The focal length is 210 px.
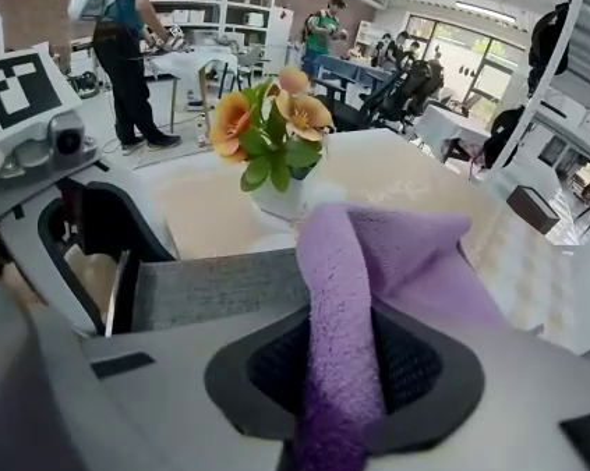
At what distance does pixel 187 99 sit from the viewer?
1839mm

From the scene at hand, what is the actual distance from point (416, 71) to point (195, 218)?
8.348ft

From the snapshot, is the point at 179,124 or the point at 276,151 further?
the point at 179,124

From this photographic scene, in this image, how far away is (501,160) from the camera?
0.488 m

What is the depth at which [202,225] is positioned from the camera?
24.3cm

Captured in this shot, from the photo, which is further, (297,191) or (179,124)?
(179,124)

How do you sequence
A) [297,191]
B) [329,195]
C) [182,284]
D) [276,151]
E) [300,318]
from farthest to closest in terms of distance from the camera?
1. [329,195]
2. [297,191]
3. [276,151]
4. [182,284]
5. [300,318]

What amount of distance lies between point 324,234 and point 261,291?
0.178 ft

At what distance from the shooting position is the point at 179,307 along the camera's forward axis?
4.72 inches

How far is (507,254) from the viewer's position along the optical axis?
0.785ft

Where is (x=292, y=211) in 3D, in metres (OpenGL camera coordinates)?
(-0.004, 0.027, -0.240)

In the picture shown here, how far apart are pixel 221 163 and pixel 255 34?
15.239ft

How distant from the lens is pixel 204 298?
125 mm

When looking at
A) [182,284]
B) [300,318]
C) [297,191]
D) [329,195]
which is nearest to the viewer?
[300,318]

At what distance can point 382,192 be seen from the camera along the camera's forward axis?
317 millimetres

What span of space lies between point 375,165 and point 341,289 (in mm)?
353

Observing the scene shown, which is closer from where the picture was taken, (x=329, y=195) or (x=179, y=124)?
(x=329, y=195)

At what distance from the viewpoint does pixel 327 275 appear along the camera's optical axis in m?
0.099

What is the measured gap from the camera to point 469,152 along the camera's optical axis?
1493 mm

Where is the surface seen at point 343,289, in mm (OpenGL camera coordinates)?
(20, -24, -90)

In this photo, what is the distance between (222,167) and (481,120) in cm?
503.9

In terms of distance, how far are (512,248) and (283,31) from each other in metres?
5.025

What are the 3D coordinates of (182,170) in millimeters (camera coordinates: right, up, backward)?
(-171, 89, -301)
